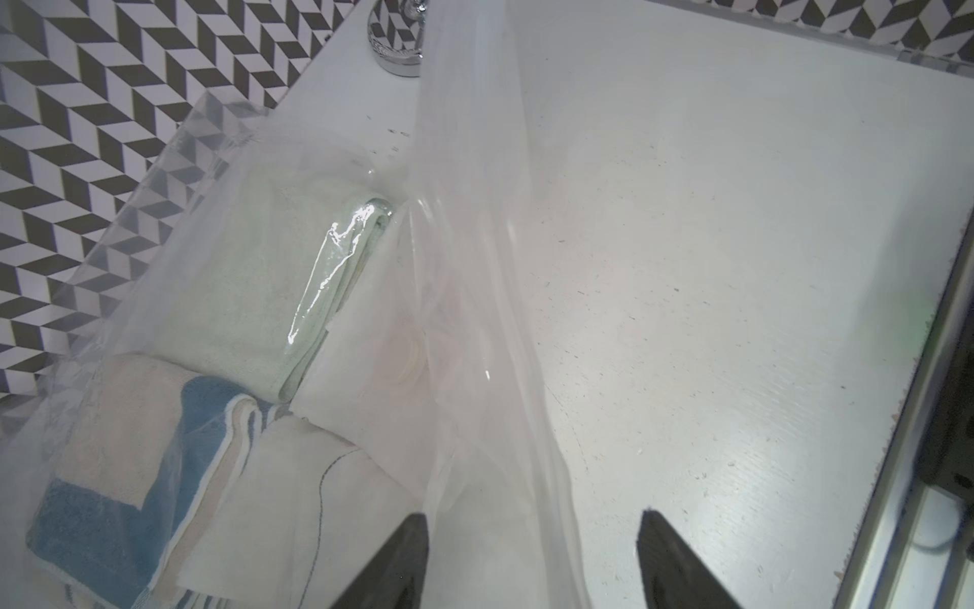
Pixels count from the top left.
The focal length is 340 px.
The lateral move that lines the hand up with the plastic bag at 328,265 is 172mm left.
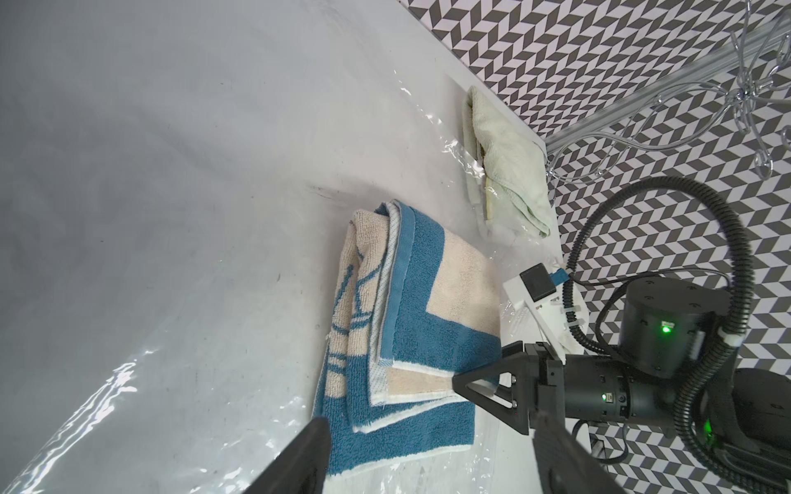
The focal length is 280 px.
The lateral move that lines the hand up with the vacuum bag at 85,406 is 168mm left.
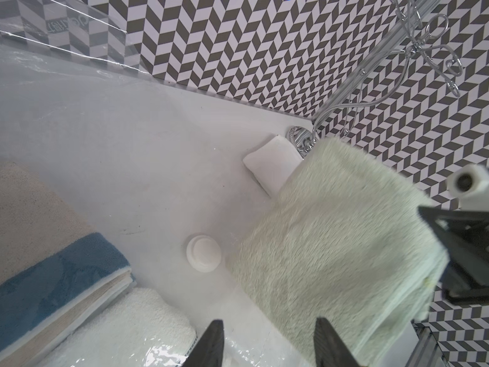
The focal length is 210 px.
The lateral move that lines the hand up with the valve is 71mm left.
